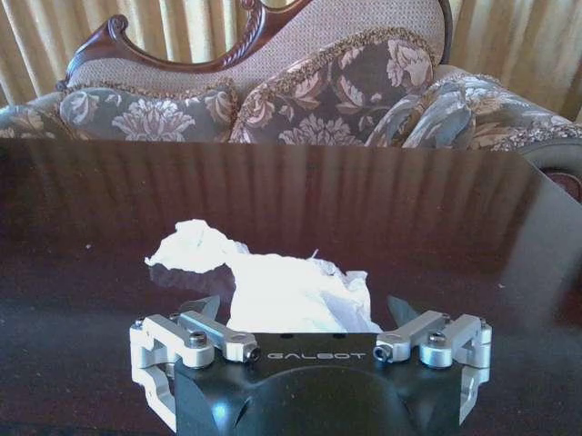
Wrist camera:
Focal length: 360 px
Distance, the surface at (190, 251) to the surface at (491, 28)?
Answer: Around 88.3 in.
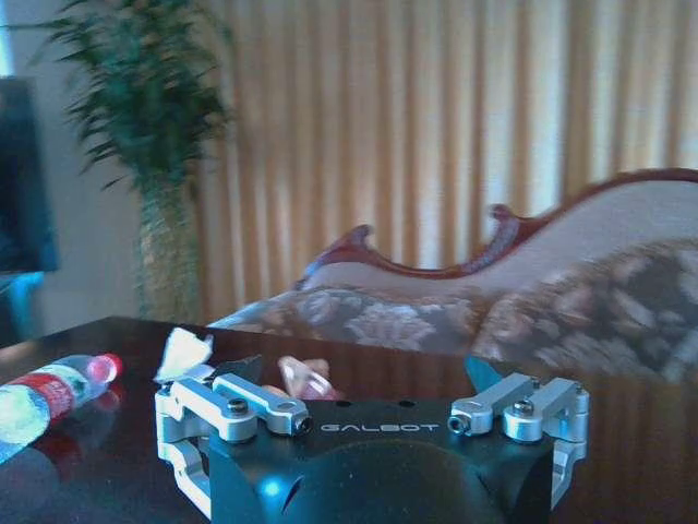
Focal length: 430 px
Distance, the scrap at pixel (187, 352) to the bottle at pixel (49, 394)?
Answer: Around 5.9 in.
